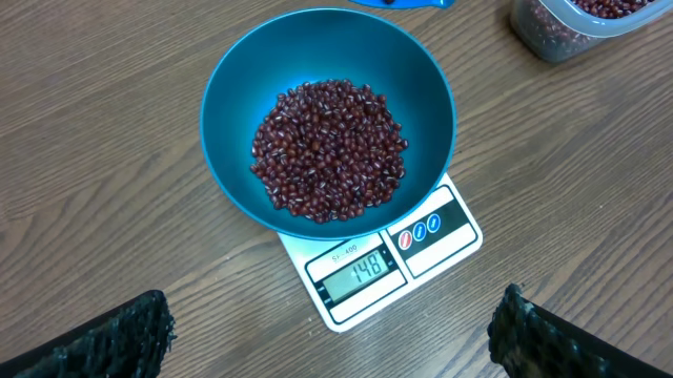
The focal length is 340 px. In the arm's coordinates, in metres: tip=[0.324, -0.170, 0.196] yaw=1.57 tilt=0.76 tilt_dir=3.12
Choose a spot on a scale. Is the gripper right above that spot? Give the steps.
Scale: at (359, 272)
Where the gripper would land: (329, 301)
Offset right in the picture ≈ 0.024 m
Offset up in the picture ≈ 0.024 m
Picture right, in the arm's axes = (cos(yaw), sin(yaw)) = (cos(1.57), sin(1.57)) = (0.001, 1.000)
Picture up, in the arm's axes = (-sin(yaw), cos(yaw)) = (-1.000, 0.001)
Move = offset right × picture right + offset up × picture up = 0.024 × (0.001, 1.000) + 0.024 × (-1.000, 0.001) = (-0.024, 0.024) m
Target = tip + move = (0.324, -0.170) + (-0.024, 0.024) = (0.300, -0.146) m
Distance to move = √((-0.024)² + 0.024²) = 0.034 m
Lined up (within 0.02 m)? 0.034 ≥ 0.02, so no
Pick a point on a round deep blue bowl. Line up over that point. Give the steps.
Round deep blue bowl: at (317, 45)
Where the gripper would land: (329, 301)
Offset right in the picture ≈ -0.014 m
Offset up in the picture ≈ 0.195 m
Picture right, in the arm's axes = (cos(yaw), sin(yaw)) = (cos(1.57), sin(1.57)) = (0.001, 1.000)
Picture up, in the arm's axes = (-sin(yaw), cos(yaw)) = (-1.000, 0.001)
Move = offset right × picture right + offset up × picture up = -0.014 × (0.001, 1.000) + 0.195 × (-1.000, 0.001) = (-0.195, -0.014) m
Target = tip + move = (0.324, -0.170) + (-0.195, -0.014) = (0.129, -0.184) m
Distance to move = √((-0.195)² + (-0.014)²) = 0.196 m
Already lined up (within 0.02 m)? 0.196 ≥ 0.02, so no
